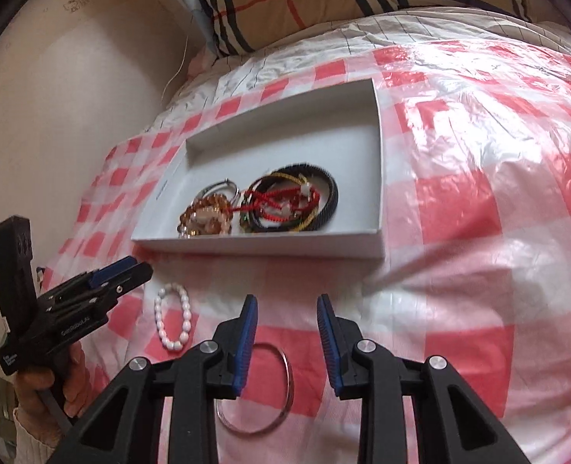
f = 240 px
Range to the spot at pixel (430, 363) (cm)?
6.0
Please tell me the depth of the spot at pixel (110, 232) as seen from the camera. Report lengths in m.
0.366
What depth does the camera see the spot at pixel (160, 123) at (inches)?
24.0
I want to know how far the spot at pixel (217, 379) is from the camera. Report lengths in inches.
2.5
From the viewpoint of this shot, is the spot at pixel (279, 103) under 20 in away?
yes
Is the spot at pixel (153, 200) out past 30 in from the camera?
no
